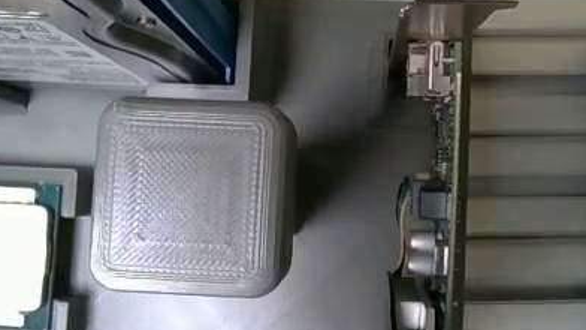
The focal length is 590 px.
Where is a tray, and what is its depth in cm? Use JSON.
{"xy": [324, 89], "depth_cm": 22.6}
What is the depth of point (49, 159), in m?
0.225
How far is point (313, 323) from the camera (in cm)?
22.1
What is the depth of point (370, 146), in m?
0.225
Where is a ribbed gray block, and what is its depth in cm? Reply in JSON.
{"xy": [192, 196], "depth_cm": 8.4}
